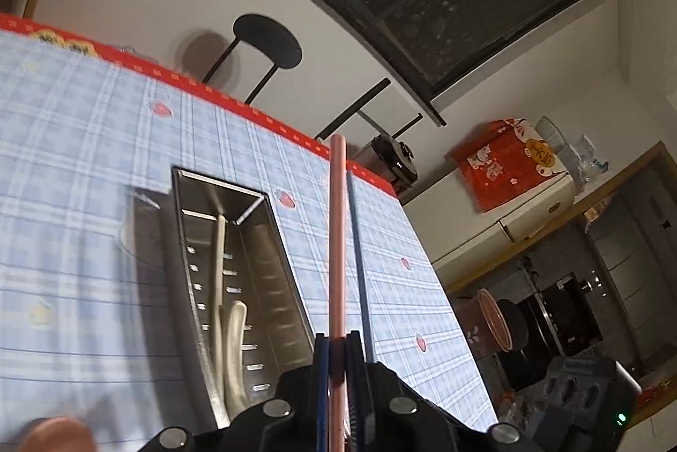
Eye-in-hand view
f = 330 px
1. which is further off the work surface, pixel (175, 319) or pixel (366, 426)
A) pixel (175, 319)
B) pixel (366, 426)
B
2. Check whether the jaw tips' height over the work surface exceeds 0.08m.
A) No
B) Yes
B
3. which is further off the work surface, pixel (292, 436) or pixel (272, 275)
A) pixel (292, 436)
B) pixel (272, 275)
A
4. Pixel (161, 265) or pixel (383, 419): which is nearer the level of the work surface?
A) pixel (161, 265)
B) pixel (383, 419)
A
